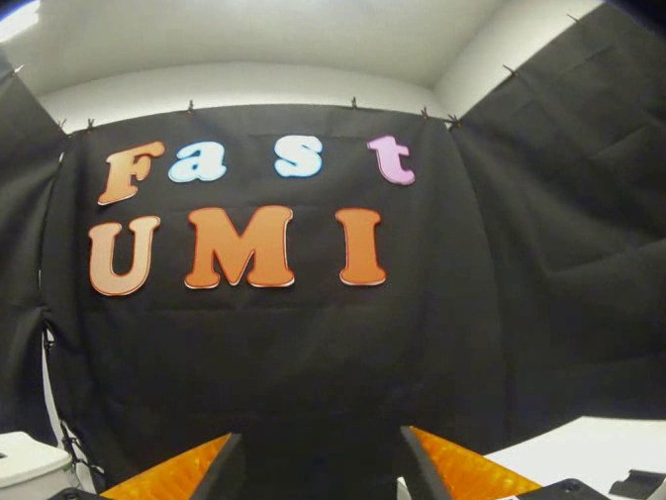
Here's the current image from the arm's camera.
Prompt: The spot at pixel x=271, y=159 or the spot at pixel x=184, y=365, which one's closer?
Response: spot at pixel x=184, y=365

Prompt: I need to know: is the spot at pixel x=94, y=133 over 50 centimeters from the camera? Return a boolean.
Response: true

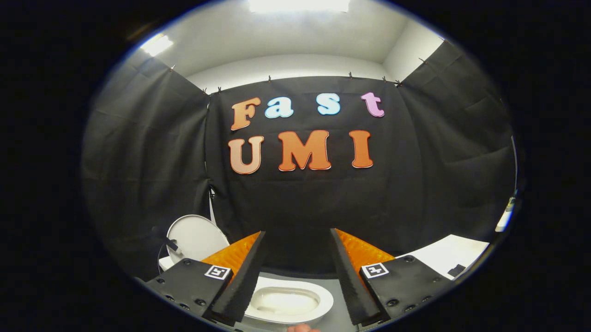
Prompt: The spot at pixel x=228, y=106 or the spot at pixel x=329, y=96, which one's closer?
Response: spot at pixel x=329, y=96

Prompt: I need to know: is the spot at pixel x=250, y=166 over 170 centimeters from the camera? Return a boolean.
Response: false

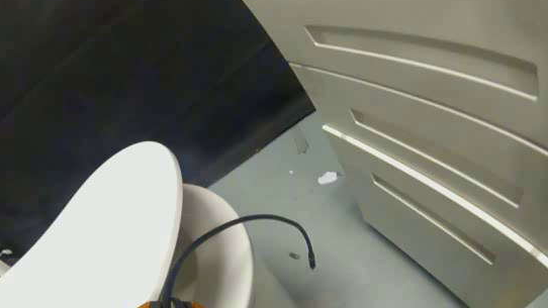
Prompt: The spot at pixel x=188, y=115 or the spot at pixel x=148, y=5, which one's closer?
Response: spot at pixel x=148, y=5

Prompt: I need to know: is the spot at pixel x=111, y=122 over 80 centimeters from the camera? Return a boolean.
Response: true

